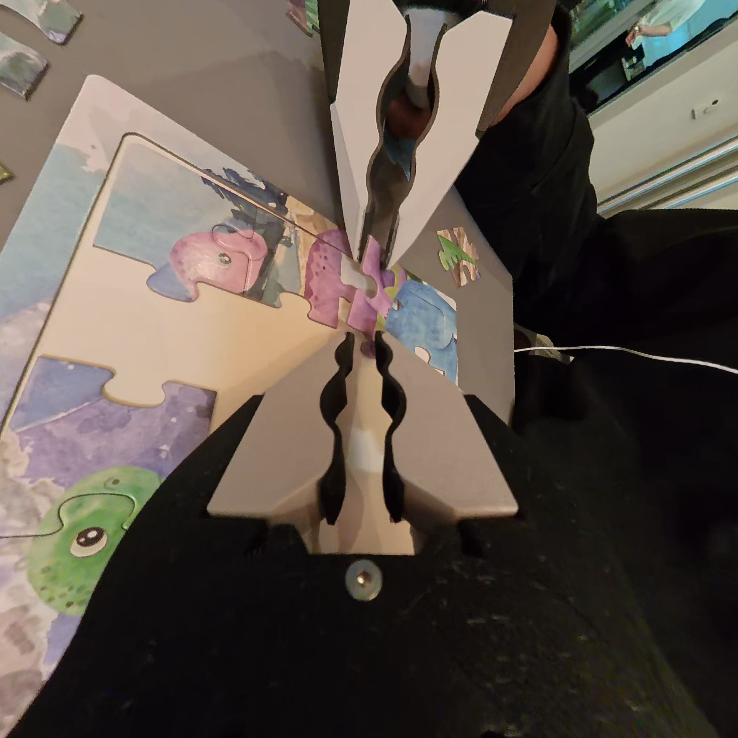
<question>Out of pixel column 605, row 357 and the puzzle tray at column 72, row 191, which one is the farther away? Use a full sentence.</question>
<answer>Of pixel column 605, row 357 and the puzzle tray at column 72, row 191, the one sitting further away is pixel column 605, row 357.</answer>
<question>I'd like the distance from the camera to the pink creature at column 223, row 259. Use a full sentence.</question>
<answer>The picture puts the pink creature at column 223, row 259 at a depth of 12.6 centimetres.</answer>
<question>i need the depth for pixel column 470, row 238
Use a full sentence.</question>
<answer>The camera sees pixel column 470, row 238 at a depth of 27.8 centimetres.</answer>
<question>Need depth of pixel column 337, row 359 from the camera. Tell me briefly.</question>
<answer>The depth of pixel column 337, row 359 is 11.5 centimetres.</answer>
